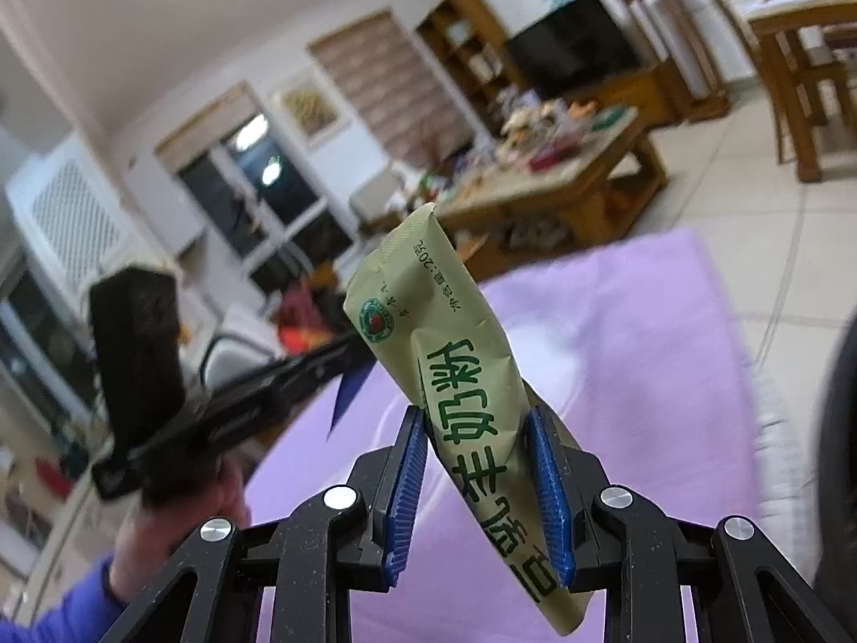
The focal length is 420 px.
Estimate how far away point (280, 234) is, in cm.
333.9
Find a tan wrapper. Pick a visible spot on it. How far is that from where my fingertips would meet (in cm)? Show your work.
Where the fingertips would meet: pixel (473, 435), depth ≈ 12.9 cm
Tan wrapper: pixel (415, 301), depth ≈ 12.7 cm
Forward = object depth - fingertip depth = 12.7 - 12.9 = -0.2 cm
Right of the fingertips ≈ -1.8 cm
Down from the fingertips ≈ -4.2 cm
Straight-line distance = sqrt(forward^2 + right^2 + down^2) = sqrt((-0.2)^2 + (-1.8)^2 + (-4.2)^2) = 4.6 cm
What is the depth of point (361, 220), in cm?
362.1
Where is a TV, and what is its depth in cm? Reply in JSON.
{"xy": [575, 47], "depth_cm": 282.4}
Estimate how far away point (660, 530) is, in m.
0.069
